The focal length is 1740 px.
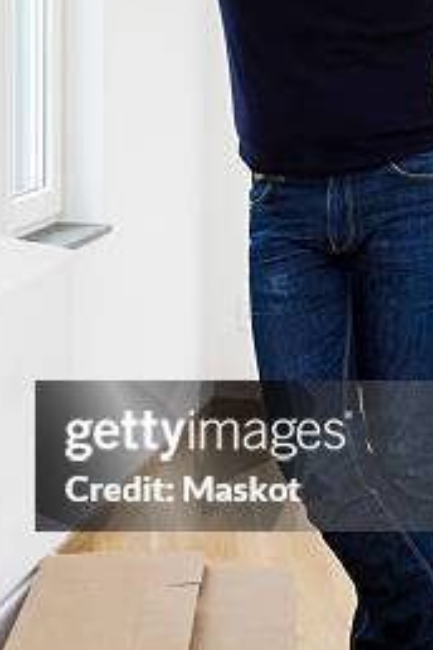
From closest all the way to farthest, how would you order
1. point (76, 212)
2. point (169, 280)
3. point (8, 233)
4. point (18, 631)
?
point (18, 631) → point (8, 233) → point (76, 212) → point (169, 280)

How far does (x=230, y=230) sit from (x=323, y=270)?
7.76 ft

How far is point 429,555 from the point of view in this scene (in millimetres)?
2511

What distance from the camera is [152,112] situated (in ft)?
13.6

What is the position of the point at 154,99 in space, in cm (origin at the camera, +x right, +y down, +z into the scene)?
(-15, -54, 416)

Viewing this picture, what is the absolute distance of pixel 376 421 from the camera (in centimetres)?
251

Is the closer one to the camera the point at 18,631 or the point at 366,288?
the point at 18,631

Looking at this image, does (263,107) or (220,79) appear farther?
(220,79)

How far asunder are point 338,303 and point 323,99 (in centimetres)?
30

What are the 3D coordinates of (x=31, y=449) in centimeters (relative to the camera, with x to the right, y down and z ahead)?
(-23, 15, 213)

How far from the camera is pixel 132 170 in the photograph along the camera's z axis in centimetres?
398

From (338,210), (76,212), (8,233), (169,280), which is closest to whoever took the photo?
(338,210)

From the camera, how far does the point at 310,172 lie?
244 centimetres

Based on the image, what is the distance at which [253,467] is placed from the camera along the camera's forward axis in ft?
14.8

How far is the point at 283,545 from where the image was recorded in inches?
147

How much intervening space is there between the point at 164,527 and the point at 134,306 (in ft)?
1.74

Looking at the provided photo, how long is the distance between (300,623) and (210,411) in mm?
1644

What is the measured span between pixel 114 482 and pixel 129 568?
73.7 inches

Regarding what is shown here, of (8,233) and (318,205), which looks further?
(8,233)

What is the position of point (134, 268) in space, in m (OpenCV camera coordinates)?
(-0.19, -0.13, 4.06)

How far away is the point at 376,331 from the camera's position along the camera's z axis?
98.8 inches

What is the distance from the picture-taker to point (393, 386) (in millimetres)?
2512

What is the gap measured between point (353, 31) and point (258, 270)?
1.23 feet
